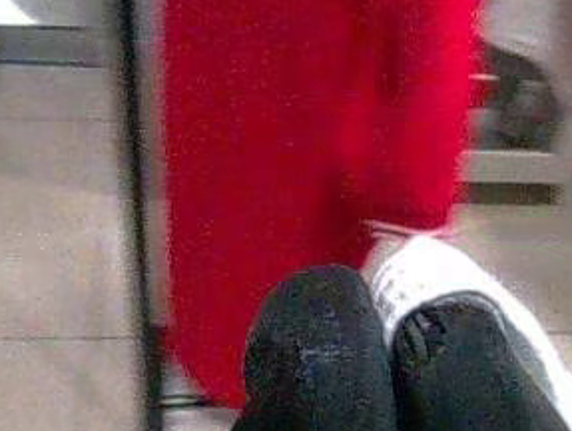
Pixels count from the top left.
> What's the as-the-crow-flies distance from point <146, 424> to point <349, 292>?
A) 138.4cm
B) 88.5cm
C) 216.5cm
B) 88.5cm
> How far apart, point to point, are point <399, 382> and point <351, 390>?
1.0cm
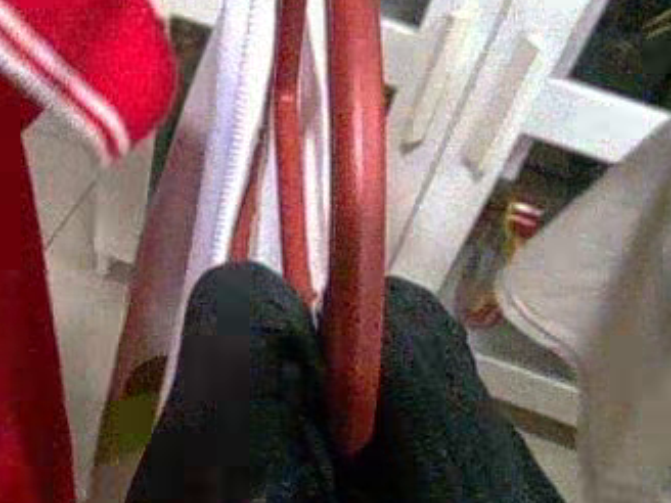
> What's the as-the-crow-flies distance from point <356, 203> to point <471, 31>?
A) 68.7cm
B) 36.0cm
A) 68.7cm
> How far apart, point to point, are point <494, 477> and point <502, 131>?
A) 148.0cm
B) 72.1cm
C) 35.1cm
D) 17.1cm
B) 72.1cm
